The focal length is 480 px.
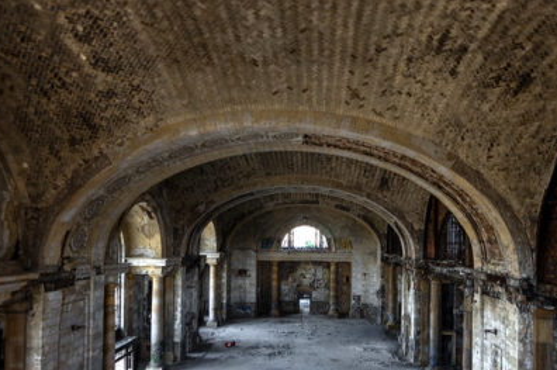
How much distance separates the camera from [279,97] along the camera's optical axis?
26.4 ft

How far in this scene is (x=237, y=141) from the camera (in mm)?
9797

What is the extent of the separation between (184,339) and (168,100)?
11.9 meters

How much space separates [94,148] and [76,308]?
12.2 ft

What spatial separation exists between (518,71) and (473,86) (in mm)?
658

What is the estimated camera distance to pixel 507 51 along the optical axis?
5843mm

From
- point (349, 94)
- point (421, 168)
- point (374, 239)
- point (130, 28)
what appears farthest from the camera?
point (374, 239)

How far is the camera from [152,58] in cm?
675

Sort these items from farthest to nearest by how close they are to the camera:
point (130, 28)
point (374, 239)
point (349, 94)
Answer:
point (374, 239), point (349, 94), point (130, 28)

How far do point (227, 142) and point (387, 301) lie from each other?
16.6 metres

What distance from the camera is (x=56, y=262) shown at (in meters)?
9.20

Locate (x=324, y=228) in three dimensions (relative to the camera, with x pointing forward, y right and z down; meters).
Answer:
(26.68, 2.61, 2.48)

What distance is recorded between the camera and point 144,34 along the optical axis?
20.4ft

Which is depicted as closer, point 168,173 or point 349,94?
point 349,94

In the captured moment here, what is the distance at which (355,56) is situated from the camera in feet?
21.6

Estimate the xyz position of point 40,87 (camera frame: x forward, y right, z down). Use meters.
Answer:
(6.97, -3.22, -1.29)

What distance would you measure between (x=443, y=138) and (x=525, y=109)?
144 cm

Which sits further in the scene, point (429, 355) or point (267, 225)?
point (267, 225)

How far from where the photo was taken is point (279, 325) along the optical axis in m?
24.4

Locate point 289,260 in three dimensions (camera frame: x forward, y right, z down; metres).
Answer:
(27.58, 0.65, 4.45)

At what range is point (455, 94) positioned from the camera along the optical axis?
22.9 ft

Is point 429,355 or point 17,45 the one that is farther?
point 429,355

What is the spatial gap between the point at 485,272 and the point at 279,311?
18568 mm
